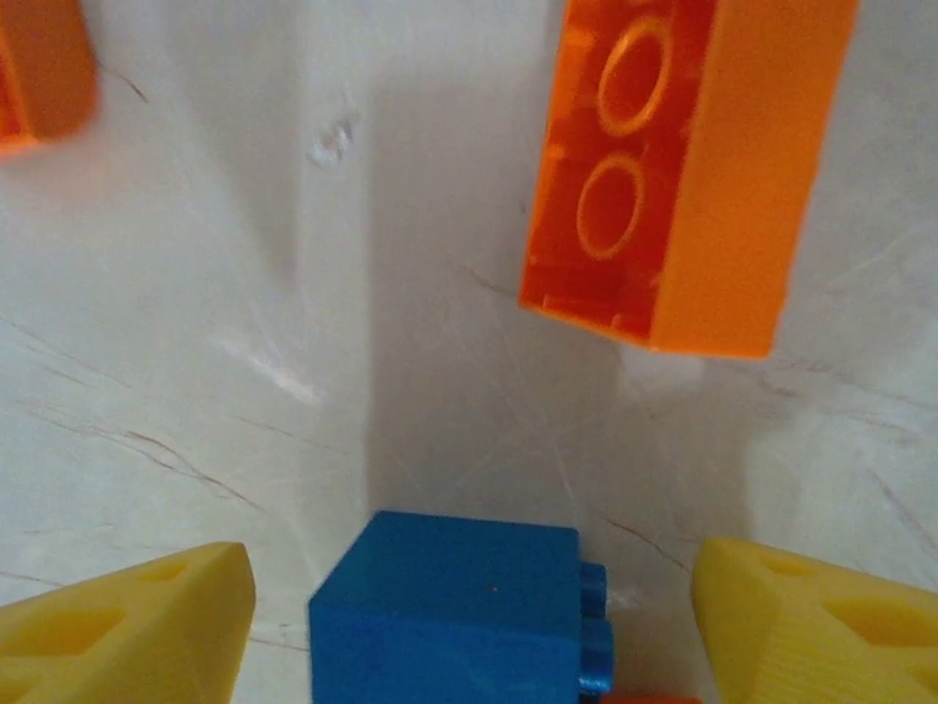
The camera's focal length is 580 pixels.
With zero at the image's left edge, would a horizontal ruler reading at the larger orange-red brick near [689, 176] exceed one at the blue brick near [455, 616]?
yes
Someone meant to say 'the left one' of the blue brick near [455, 616] and the larger orange-red brick near [689, 176], as the camera sees them, but said 'the right one' by mistake. Which did they intend, the blue brick near [455, 616] or the larger orange-red brick near [689, 176]?
the blue brick
